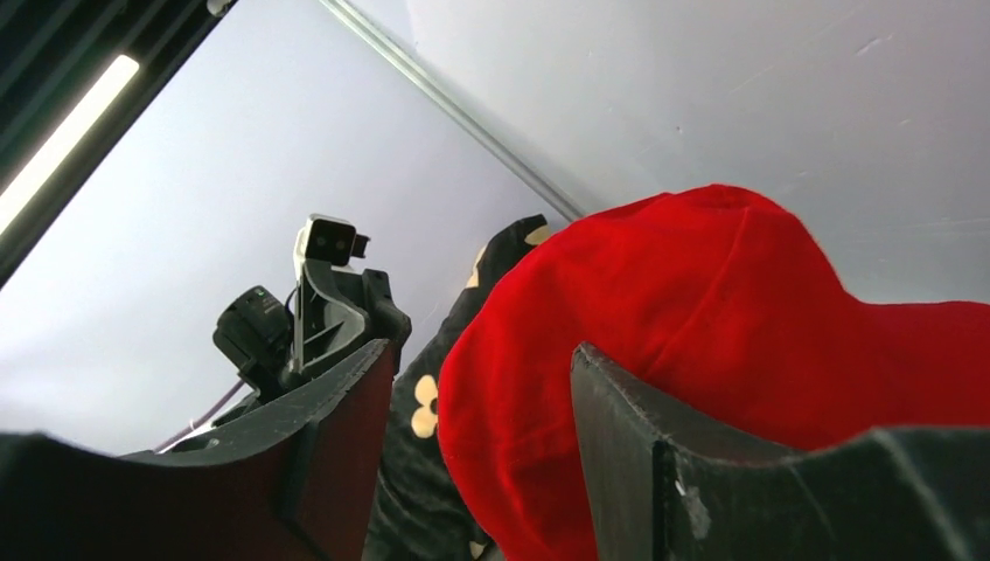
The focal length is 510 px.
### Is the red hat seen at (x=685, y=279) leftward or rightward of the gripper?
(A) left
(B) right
(B) right

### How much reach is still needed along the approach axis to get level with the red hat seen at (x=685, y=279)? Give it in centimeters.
1.3 cm.

